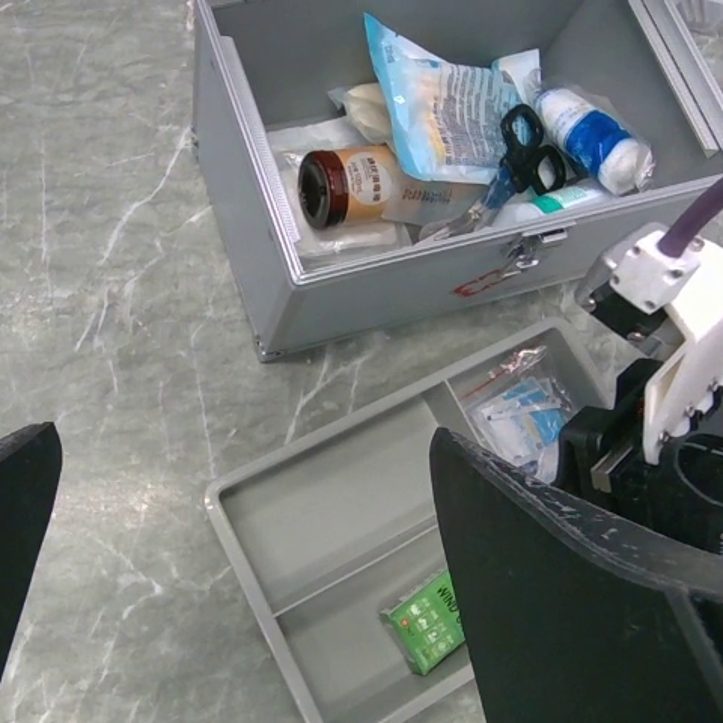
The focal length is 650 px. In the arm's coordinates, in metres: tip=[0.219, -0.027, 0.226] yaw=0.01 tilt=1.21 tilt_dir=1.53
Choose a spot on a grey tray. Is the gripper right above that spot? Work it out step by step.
Grey tray: at (321, 512)
Spot straight below the gripper: (199, 522)
Gap right in the image ≈ 0.067 m
Gap up in the image ≈ 0.006 m
Image right, in the arm's axes = (cos(yaw), sin(yaw)) = (cos(0.01), sin(0.01)) = (1.000, 0.010)
Image up, in the arm's axes = (-sin(yaw), cos(yaw)) = (-0.010, 1.000)
Move = gap right · image right + gap up · image up = 0.067 · (1.000, 0.010) + 0.006 · (-0.010, 1.000) = (0.067, 0.007) m
Goal = tip + move = (0.219, -0.027) + (0.067, 0.007) = (0.286, -0.020) m
Length of the move = √(0.067² + 0.007²) = 0.067 m
Lined up (within 0.02 m)? 0.067 ≥ 0.02, so no
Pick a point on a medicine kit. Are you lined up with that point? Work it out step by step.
Medicine kit: at (286, 74)
Spot straight below the gripper: (199, 522)
Gap right in the image ≈ 0.037 m
Gap up in the image ≈ 0.254 m
Image right, in the arm's axes = (cos(yaw), sin(yaw)) = (cos(0.01), sin(0.01)) = (1.000, 0.010)
Image up, in the arm's axes = (-sin(yaw), cos(yaw)) = (-0.010, 1.000)
Move = gap right · image right + gap up · image up = 0.037 · (1.000, 0.010) + 0.254 · (-0.010, 1.000) = (0.034, 0.254) m
Goal = tip + move = (0.219, -0.027) + (0.034, 0.254) = (0.253, 0.227) m
Length of the move = √(0.034² + 0.254²) = 0.256 m
Lined up (within 0.02 m)? 0.256 ≥ 0.02, so no
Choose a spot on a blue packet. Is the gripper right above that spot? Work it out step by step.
Blue packet: at (451, 101)
Spot straight below the gripper: (199, 522)
Gap right in the image ≈ 0.132 m
Gap up in the image ≈ 0.239 m
Image right, in the arm's axes = (cos(yaw), sin(yaw)) = (cos(0.01), sin(0.01)) = (1.000, 0.010)
Image up, in the arm's axes = (-sin(yaw), cos(yaw)) = (-0.010, 1.000)
Move = gap right · image right + gap up · image up = 0.132 · (1.000, 0.010) + 0.239 · (-0.010, 1.000) = (0.130, 0.240) m
Goal = tip + move = (0.219, -0.027) + (0.130, 0.240) = (0.349, 0.213) m
Length of the move = √(0.130² + 0.240²) = 0.273 m
Lined up (within 0.02 m)? 0.273 ≥ 0.02, so no
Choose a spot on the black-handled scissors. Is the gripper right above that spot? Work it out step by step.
Black-handled scissors: at (530, 154)
Spot straight below the gripper: (199, 522)
Gap right in the image ≈ 0.195 m
Gap up in the image ≈ 0.228 m
Image right, in the arm's axes = (cos(yaw), sin(yaw)) = (cos(0.01), sin(0.01)) = (1.000, 0.010)
Image up, in the arm's axes = (-sin(yaw), cos(yaw)) = (-0.010, 1.000)
Move = gap right · image right + gap up · image up = 0.195 · (1.000, 0.010) + 0.228 · (-0.010, 1.000) = (0.193, 0.230) m
Goal = tip + move = (0.219, -0.027) + (0.193, 0.230) = (0.412, 0.203) m
Length of the move = √(0.193² + 0.230²) = 0.300 m
Lined up (within 0.02 m)? 0.300 ≥ 0.02, so no
